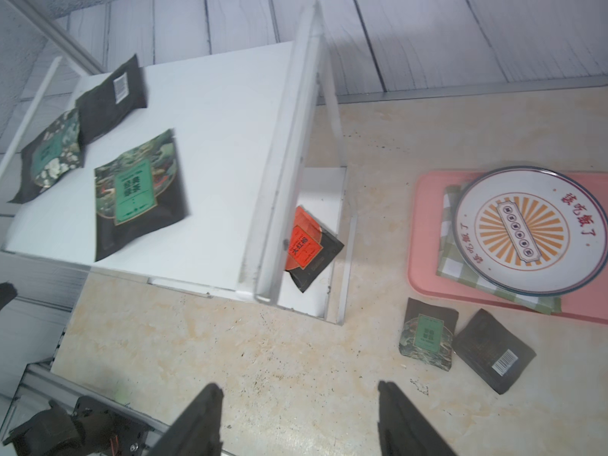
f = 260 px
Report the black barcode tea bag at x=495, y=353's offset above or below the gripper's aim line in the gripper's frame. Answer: 21.7cm down
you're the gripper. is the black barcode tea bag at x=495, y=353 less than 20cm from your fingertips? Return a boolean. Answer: false
